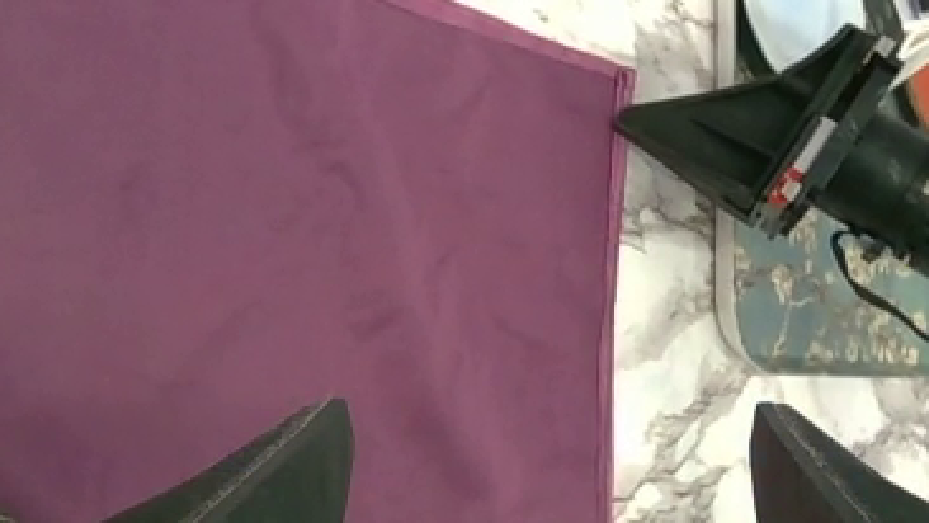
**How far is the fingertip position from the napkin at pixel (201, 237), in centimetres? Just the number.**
23.2

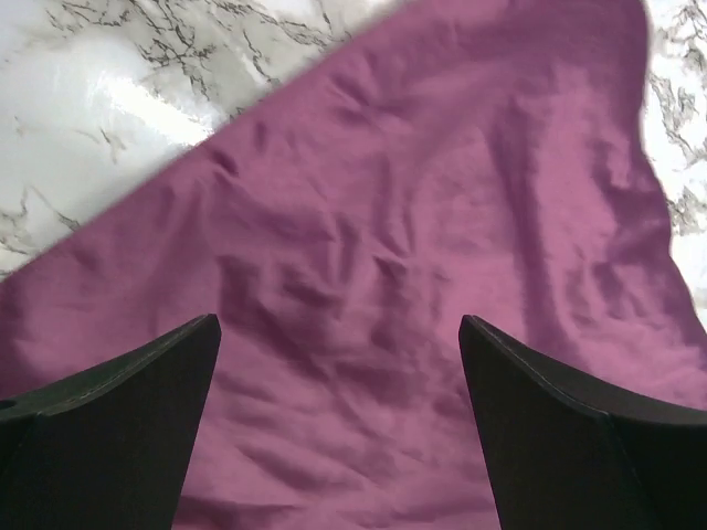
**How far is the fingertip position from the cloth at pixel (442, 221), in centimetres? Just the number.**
18.8

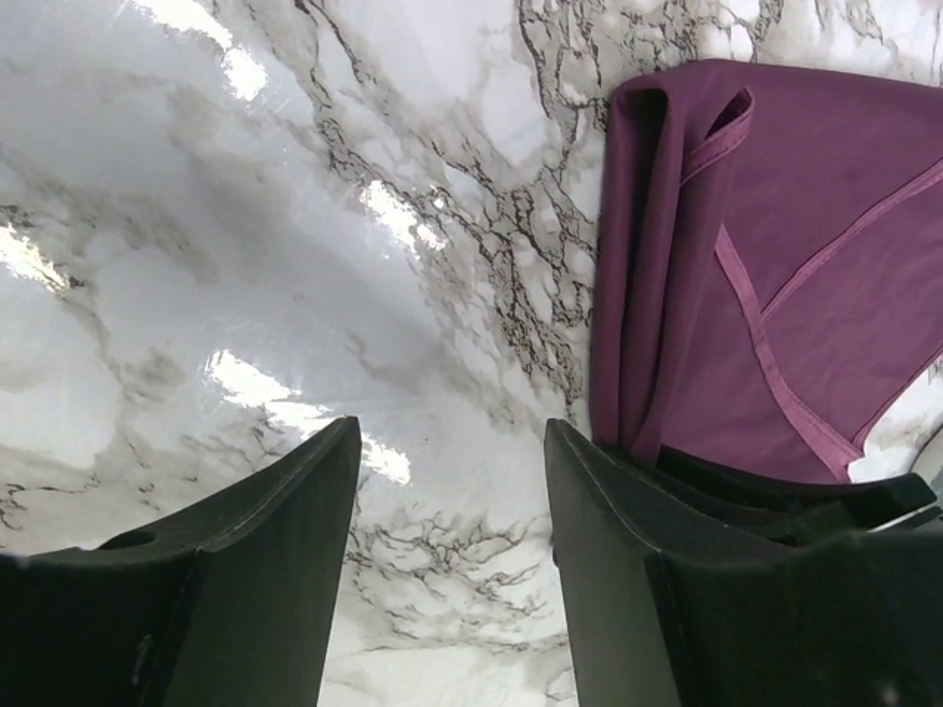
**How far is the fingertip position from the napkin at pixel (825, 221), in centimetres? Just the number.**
24.1

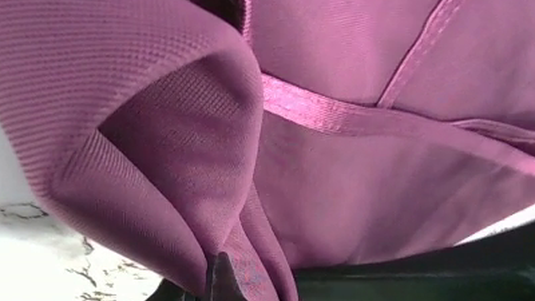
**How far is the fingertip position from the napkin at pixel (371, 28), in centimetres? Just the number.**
7.9

